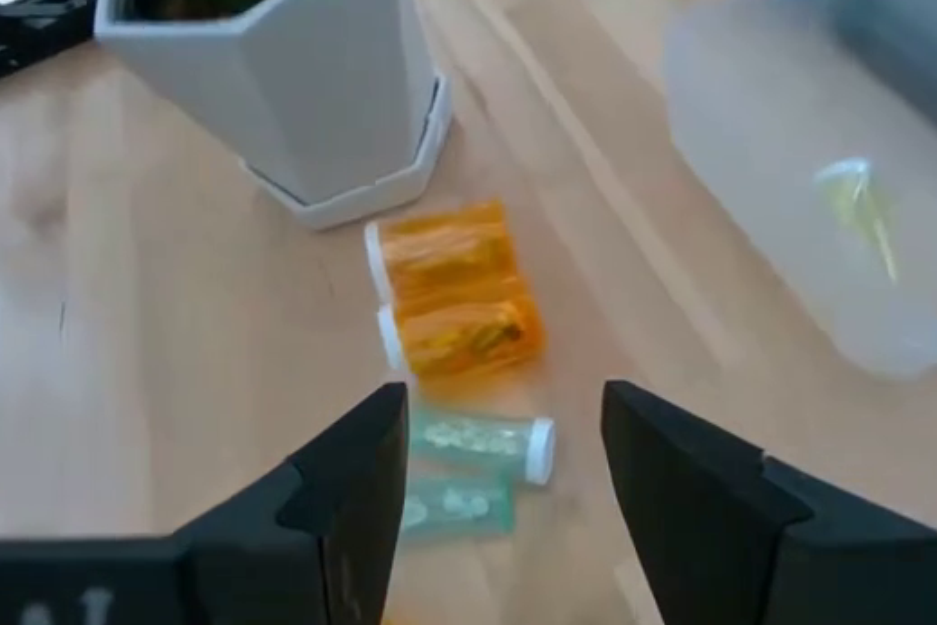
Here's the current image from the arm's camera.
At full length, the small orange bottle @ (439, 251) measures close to 2.6in.
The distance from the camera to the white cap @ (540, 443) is 9.4in.
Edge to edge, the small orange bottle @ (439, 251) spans 1.3in.
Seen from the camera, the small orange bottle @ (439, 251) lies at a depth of 10.5in.
